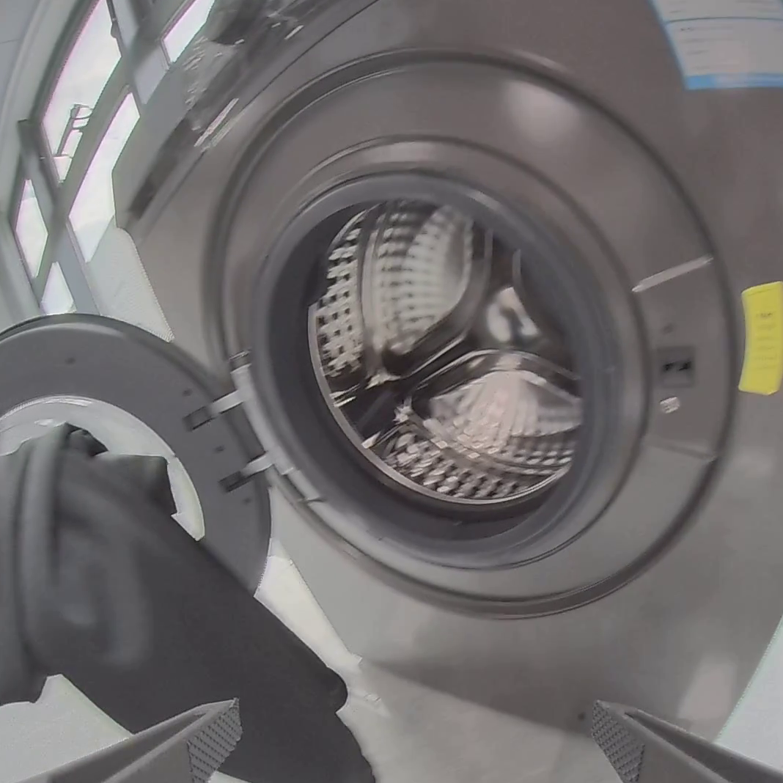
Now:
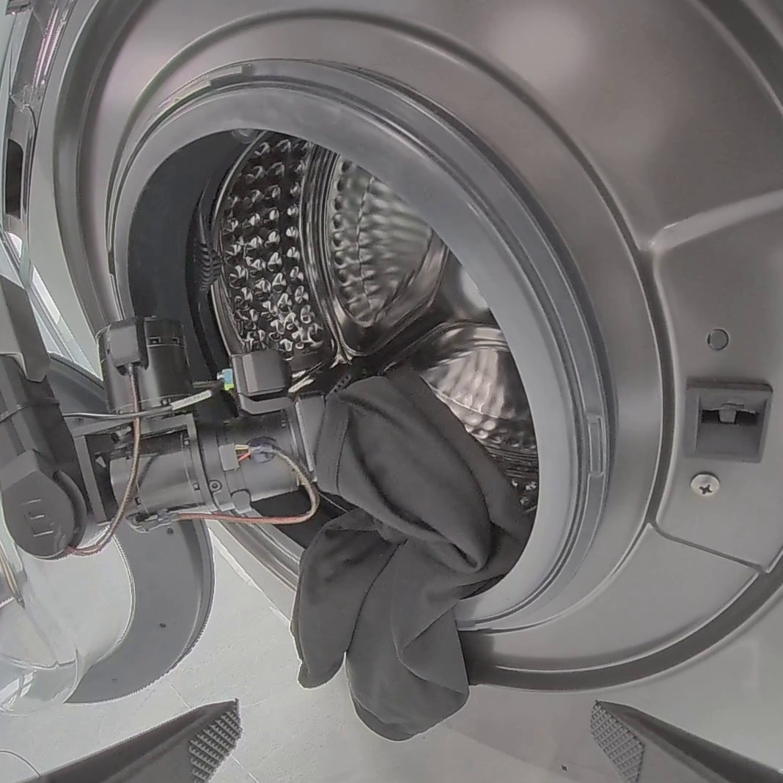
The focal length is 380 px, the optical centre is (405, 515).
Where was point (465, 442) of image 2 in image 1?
moved
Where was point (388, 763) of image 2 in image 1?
[412, 741]
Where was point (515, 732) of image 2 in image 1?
[539, 682]
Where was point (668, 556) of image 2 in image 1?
[656, 456]
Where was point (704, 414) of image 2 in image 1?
[665, 366]
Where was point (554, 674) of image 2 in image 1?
[582, 590]
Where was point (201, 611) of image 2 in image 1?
[256, 581]
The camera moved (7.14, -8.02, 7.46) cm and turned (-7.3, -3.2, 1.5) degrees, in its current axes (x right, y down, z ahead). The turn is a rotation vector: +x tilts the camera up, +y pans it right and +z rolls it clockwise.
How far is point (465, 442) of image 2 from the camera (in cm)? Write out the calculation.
Same point in image 1: it moved, so can't triangulate
Estimated depth ~ 20.0 cm
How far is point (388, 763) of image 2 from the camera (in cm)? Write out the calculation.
Same point in image 1: (412, 741)
Lens distortion: too large to triangulate
Estimated depth ~ 47.3 cm
